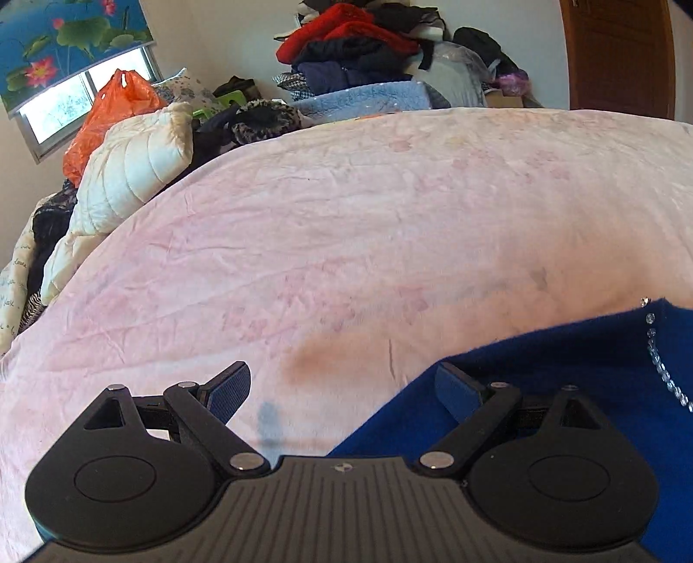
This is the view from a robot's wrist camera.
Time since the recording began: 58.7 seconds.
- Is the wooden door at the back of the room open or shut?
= The wooden door at the back of the room is shut.
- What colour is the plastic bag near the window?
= The plastic bag near the window is orange.
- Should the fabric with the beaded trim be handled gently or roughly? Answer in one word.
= Gently
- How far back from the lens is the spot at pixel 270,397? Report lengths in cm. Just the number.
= 16.7
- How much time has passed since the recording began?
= 58.7 seconds have passed since the recording began.
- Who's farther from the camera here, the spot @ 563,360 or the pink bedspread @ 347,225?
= pink bedspread
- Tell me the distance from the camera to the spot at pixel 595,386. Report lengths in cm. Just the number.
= 11.1
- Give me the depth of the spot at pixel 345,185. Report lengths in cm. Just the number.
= 31.7
